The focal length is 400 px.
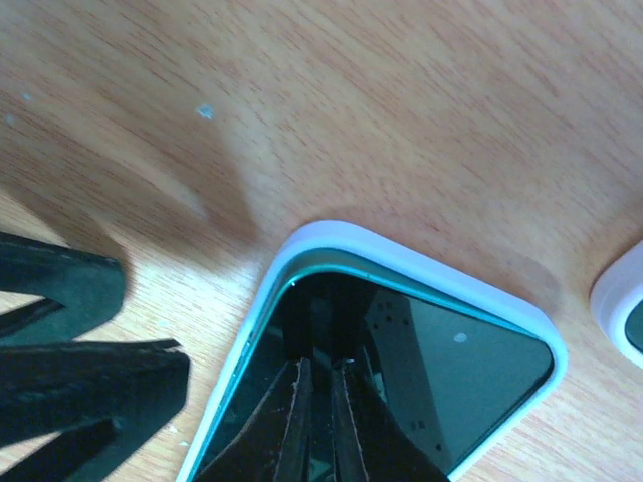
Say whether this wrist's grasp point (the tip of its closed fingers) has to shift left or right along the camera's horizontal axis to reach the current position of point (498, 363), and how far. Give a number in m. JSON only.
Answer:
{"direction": "right", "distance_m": 0.042}

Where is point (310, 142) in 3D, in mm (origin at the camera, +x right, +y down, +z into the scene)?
(-2, -21, 85)

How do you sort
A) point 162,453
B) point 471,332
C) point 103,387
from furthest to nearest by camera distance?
point 162,453 → point 471,332 → point 103,387

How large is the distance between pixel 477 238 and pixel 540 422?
2.83 inches

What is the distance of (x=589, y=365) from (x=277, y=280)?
9.3 cm

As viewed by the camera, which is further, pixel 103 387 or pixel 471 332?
pixel 471 332

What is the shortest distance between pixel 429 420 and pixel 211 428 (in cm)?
5.9

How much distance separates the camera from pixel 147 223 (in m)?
0.096

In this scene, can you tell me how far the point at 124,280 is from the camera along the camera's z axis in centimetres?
10.3

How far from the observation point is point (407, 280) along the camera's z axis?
3.30 inches

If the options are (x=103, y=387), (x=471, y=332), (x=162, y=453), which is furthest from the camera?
(x=162, y=453)

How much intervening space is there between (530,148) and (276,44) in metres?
0.056

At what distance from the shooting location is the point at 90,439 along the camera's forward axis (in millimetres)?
67

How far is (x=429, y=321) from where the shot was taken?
0.086 meters

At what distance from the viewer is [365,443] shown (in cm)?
6.0

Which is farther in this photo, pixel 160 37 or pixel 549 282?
pixel 549 282

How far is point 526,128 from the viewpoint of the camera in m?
0.081

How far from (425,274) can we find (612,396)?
80 millimetres

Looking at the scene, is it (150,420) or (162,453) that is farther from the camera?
(162,453)

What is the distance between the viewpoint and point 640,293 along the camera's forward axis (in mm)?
86

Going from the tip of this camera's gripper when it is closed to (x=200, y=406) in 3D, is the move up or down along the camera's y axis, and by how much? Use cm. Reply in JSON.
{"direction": "down", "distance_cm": 2.0}

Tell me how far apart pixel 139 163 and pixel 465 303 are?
0.079 meters

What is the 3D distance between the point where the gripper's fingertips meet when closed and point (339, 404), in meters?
0.019

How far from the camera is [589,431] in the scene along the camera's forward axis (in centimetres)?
12.4

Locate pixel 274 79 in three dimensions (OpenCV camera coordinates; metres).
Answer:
(-0.009, -0.032, 0.079)

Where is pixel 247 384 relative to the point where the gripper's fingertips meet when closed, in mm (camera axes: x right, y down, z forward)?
(-18, 2, 1)

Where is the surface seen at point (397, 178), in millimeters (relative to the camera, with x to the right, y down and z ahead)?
(17, -13, 87)
